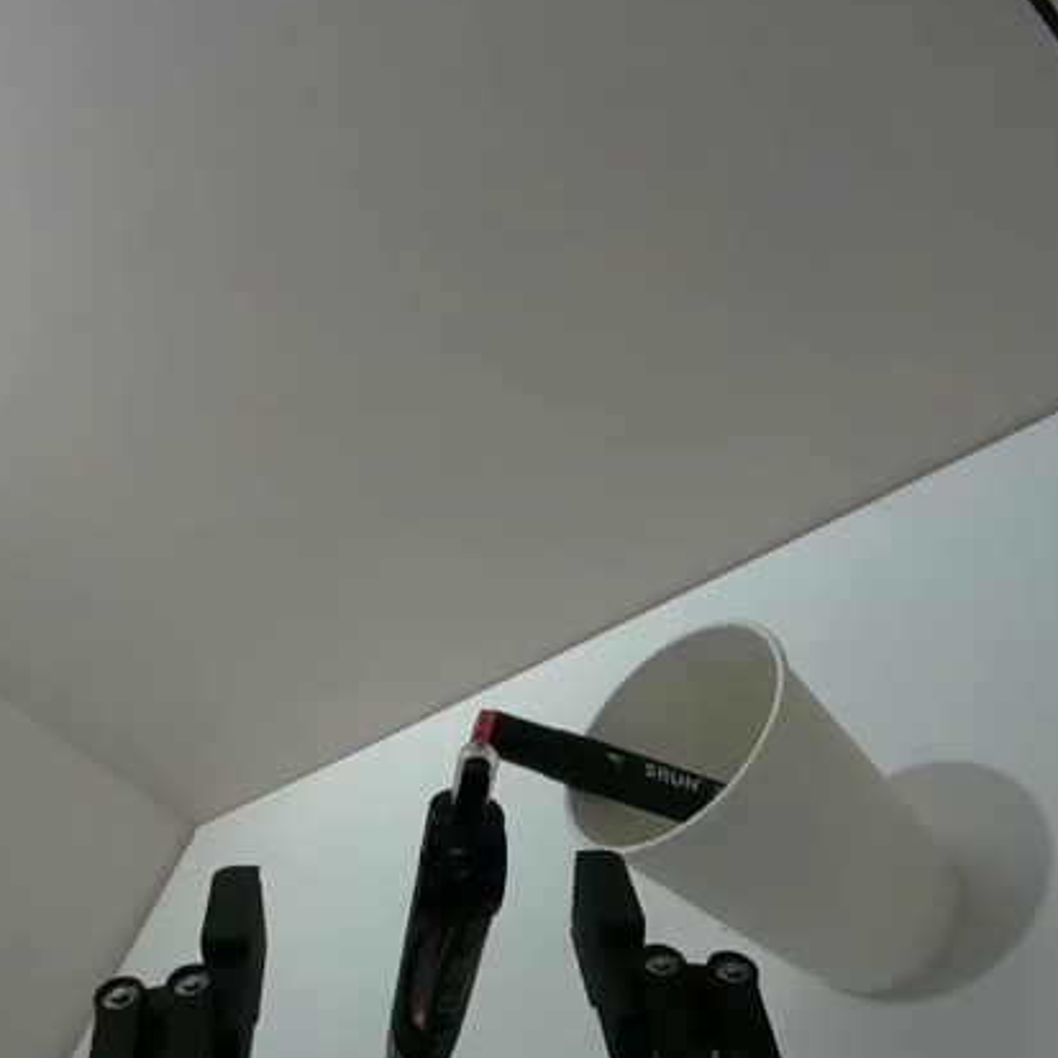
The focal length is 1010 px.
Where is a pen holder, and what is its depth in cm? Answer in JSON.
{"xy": [805, 856], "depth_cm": 29.5}
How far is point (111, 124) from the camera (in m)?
0.502
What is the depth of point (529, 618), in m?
0.662
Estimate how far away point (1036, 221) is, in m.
0.399
